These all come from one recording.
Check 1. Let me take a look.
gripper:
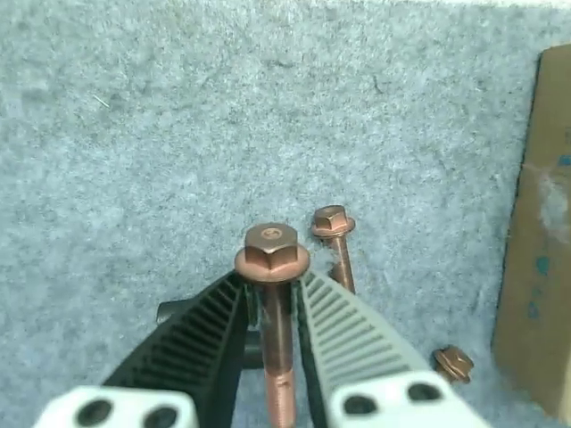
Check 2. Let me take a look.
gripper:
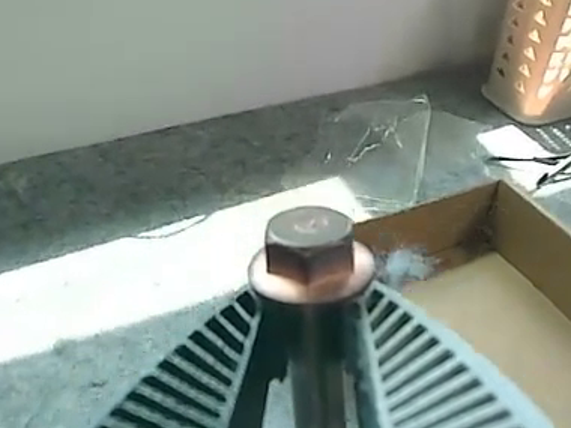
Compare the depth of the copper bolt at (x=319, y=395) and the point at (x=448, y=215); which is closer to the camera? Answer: the copper bolt at (x=319, y=395)
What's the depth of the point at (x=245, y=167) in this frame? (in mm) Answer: 505 millimetres
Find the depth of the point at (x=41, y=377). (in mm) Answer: 352 millimetres
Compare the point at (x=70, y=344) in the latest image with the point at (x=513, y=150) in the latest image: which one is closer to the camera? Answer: the point at (x=70, y=344) in the latest image
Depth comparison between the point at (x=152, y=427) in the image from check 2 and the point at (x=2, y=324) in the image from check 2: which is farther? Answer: the point at (x=2, y=324) in the image from check 2
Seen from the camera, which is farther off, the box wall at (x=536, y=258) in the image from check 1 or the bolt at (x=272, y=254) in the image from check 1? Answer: the box wall
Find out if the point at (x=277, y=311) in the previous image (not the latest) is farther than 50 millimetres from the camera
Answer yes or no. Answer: yes
